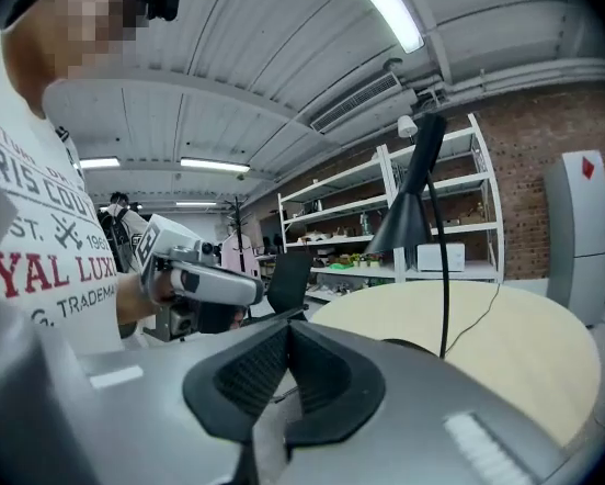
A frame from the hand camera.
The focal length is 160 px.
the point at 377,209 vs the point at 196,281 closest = point at 196,281
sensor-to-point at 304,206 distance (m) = 3.43
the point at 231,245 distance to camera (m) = 2.06
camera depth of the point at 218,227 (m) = 5.54
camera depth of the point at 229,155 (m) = 2.80
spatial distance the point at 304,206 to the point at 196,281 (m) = 3.38
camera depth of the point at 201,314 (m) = 0.18
